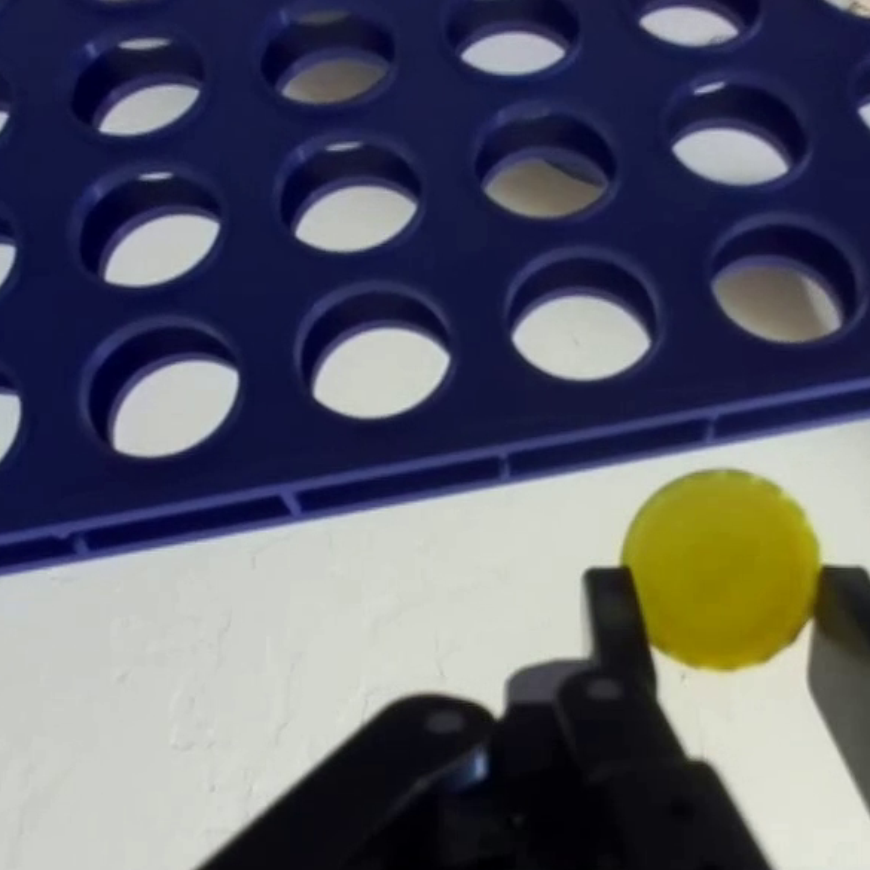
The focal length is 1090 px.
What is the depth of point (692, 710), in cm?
50.7
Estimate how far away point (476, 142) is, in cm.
19.4
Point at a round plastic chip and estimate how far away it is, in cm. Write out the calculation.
Pixel: (723, 546)
Opposite edges: (692, 475), (759, 663)
Size in pixels = √((759 - 692)² + (663 - 475)²) = 200 px
Physical size ≈ 3.0 cm
Depth = focal length × physical size / size in pixels = 1090 × 3.0 / 200 = 16.4 cm
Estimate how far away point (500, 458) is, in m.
0.178
